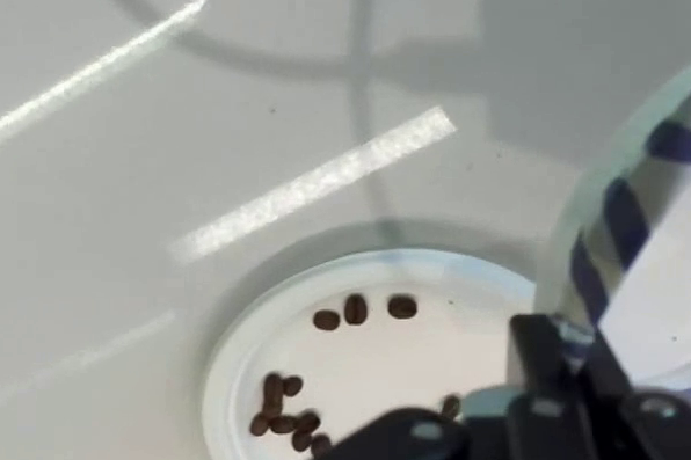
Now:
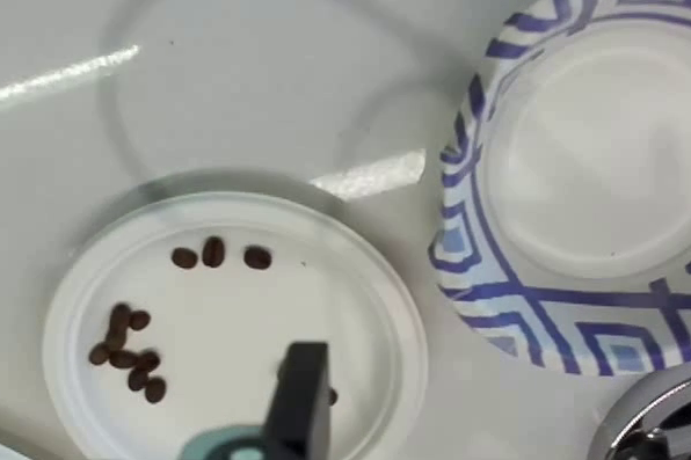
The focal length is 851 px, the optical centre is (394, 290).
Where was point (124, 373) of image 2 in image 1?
[287, 437]
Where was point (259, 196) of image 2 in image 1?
[395, 251]
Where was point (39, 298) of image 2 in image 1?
[189, 383]
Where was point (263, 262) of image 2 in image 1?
[408, 310]
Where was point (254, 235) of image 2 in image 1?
[395, 287]
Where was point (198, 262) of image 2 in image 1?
[342, 322]
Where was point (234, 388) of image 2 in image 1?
hidden
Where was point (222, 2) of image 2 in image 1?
[318, 57]
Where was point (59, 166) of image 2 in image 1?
[182, 256]
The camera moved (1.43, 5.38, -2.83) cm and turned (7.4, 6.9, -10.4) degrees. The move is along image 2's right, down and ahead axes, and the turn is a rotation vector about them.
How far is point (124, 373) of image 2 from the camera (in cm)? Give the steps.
Match in image 1: (287, 437)
Lens distortion: small
With the camera's turn undone = (287, 437) rotated by (-7.4, -6.9, 10.4) degrees = (139, 525)
Parallax in y = 525 - 373 = 152 px
Pixels from centre = 525 - 290 = 235 px
Depth = (focal length * move down - pixels from centre * move ahead) / parallax = (851 * 5.38 - 235 * (-2.83)) / 152 = (4578.38 - (-665.05)) / 152 = 5243.43 / 152 = 34.5 cm
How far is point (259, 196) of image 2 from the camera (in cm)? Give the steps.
Match in image 1: (395, 251)
Lens distortion: small
With the camera's turn undone = (395, 251) rotated by (-7.4, -6.9, 10.4) degrees = (289, 352)
Parallax in y = 352 - 196 = 156 px
Pixels from centre = 352 - 290 = 62 px
Depth = (focal length * move down - pixels from centre * move ahead) / parallax = (851 * 5.38 - 62 * (-2.83)) / 156 = (4578.38 - (-175.46)) / 156 = 4753.84 / 156 = 30.5 cm
